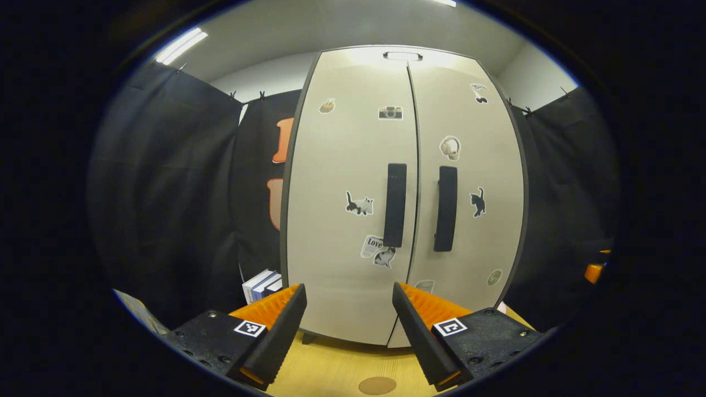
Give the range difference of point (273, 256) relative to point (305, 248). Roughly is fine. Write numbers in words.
Fifty-two centimetres.
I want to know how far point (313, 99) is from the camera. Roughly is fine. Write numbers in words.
Thirty-four centimetres.
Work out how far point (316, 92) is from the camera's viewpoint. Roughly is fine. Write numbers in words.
Thirty-four centimetres.
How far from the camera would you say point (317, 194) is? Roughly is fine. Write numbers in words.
Thirty-one centimetres.
